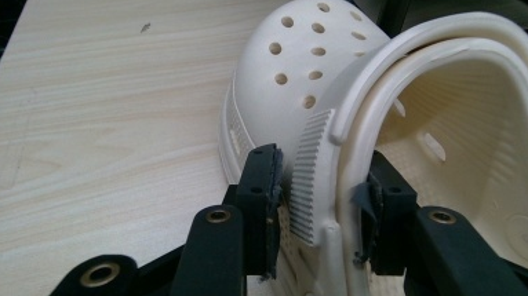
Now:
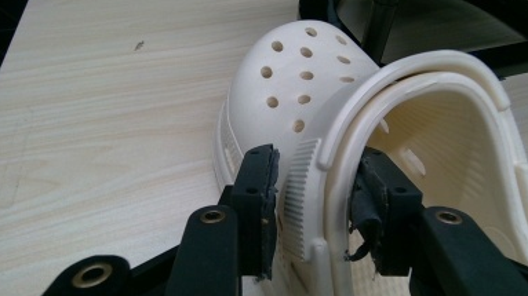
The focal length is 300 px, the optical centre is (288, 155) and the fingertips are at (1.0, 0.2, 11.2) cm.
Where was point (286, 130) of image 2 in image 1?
[295, 107]
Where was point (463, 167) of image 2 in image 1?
[491, 150]
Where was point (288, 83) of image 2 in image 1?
[299, 59]
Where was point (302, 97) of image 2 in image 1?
[313, 72]
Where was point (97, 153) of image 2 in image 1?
[99, 135]
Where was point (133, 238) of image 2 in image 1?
[134, 222]
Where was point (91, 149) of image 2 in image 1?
[94, 131]
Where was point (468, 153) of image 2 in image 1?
[497, 134]
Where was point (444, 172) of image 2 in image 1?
[468, 157]
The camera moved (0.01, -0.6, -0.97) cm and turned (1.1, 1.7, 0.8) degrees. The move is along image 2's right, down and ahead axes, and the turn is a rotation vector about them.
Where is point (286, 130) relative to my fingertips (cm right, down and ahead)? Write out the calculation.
In image 1: (295, 107)
Lens distortion: small
Without the rotation = (295, 107) rotated by (-1.1, -1.7, -0.8) degrees = (285, 113)
Disparity in y = 113 - 130 = -17 px
Pixels from centre = 113 - 155 = -42 px
Depth = (focal length * move down - pixels from centre * move ahead) / disparity = (300 * (-0.6) - (-42) * (-0.97)) / (-17) = (-180 - 40.74) / (-17) = -220.74 / (-17) = 13.0 cm
Right of the camera = (x - centre x) * depth / focal length = (286 - 288) * 13.0 / 300 = -0.1 cm
Down from the camera = (y - centre y) * depth / focal length = (130 - 155) * 13.0 / 300 = -1.1 cm
From the fingertips = (right, down, depth) - fingertips = (-0.1, -1.1, 13.0) - (1.0, 0.2, 11.2) = (-1.1, -1.3, 1.8) cm
Between the fingers? no
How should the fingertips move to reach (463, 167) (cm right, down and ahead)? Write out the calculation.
In image 1: (491, 150)
Lens distortion: small
Without the rotation = (491, 150) rotated by (-1.1, -1.7, -0.8) degrees = (478, 153)
Disparity in x = 478 - 463 = 15 px
Pixels from centre = 478 - 288 = 190 px
Depth = (focal length * move right - pixels from centre * move ahead) / disparity = (300 * 0.01 - 190 * (-0.97)) / 15 = (3 - (-184.3)) / 15 = 187.3 / 15 = 12.5 cm
Right of the camera = (x - centre x) * depth / focal length = (463 - 288) * 12.5 / 300 = 7.3 cm
Down from the camera = (y - centre y) * depth / focal length = (167 - 155) * 12.5 / 300 = 0.5 cm
From the fingertips = (right, down, depth) - fingertips = (7.3, 0.5, 12.5) - (1.0, 0.2, 11.2) = (6.3, 0.3, 1.3) cm
Between the fingers? no
